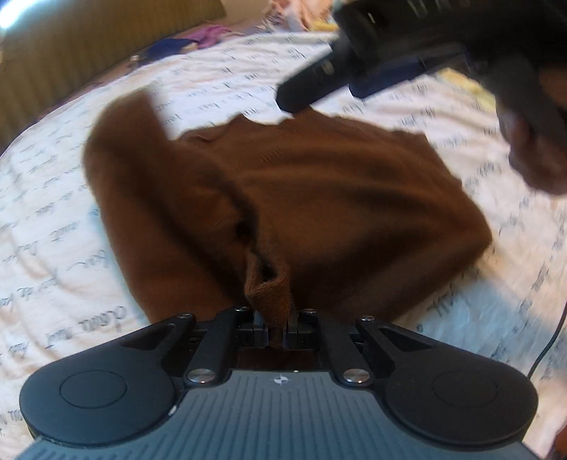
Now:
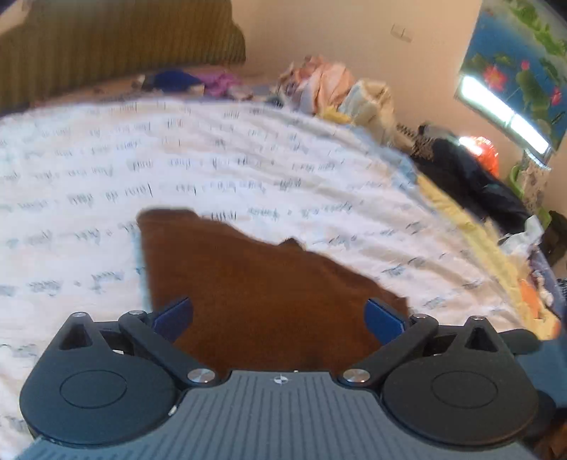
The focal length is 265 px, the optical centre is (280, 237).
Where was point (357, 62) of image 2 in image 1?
out of view
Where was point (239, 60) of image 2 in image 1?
[220, 16]
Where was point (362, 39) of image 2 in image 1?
out of view
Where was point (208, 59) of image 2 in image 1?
[188, 25]
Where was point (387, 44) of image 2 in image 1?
out of view
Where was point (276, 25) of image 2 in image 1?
out of view
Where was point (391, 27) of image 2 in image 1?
out of view
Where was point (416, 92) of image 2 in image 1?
out of view
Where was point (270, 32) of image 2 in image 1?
out of view
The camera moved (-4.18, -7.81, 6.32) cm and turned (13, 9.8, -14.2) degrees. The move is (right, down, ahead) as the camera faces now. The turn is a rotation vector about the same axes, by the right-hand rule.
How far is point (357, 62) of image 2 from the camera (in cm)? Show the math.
In image 1: out of view, so can't triangulate
Depth ≈ 165.1 cm
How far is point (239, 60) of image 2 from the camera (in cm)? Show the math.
In image 1: (220, 16)
Lens distortion: too large to triangulate
Depth ≈ 174.8 cm
